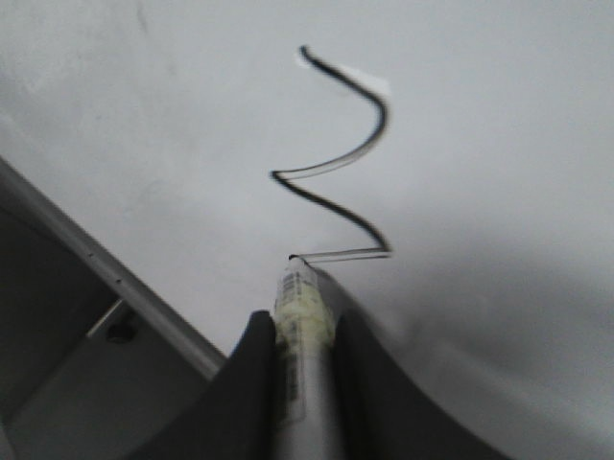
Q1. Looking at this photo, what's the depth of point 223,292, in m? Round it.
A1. 0.22 m.

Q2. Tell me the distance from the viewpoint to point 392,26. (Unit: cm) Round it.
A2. 15 cm.

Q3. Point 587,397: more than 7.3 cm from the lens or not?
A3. Yes.

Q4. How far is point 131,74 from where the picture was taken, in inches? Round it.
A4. 9 in.

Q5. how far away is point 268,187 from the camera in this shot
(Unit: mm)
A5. 190 mm.

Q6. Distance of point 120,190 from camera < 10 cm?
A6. No.

